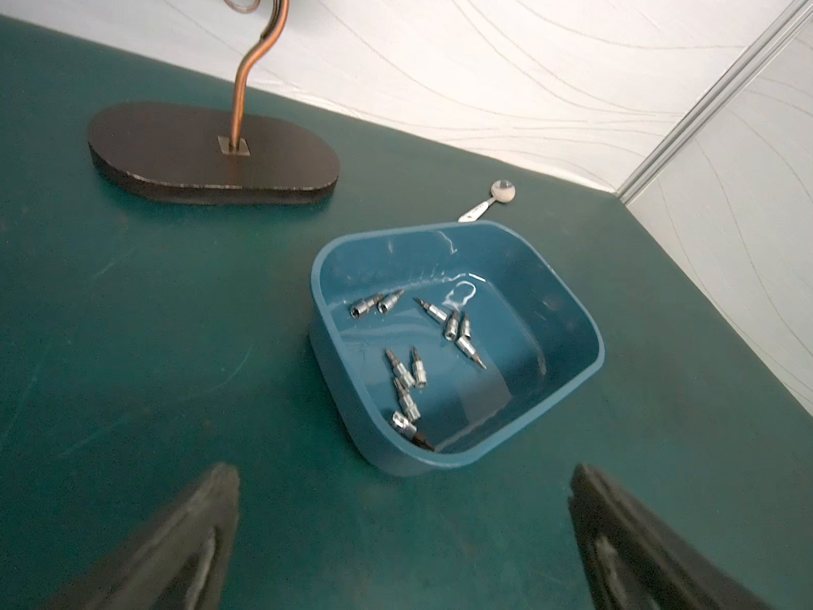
In the pointing direction, the distance still to close between the jaws and the blue storage box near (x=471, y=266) is 282 millimetres.
To be in line with the blue storage box, the fingertips should slide 70 millimetres right.
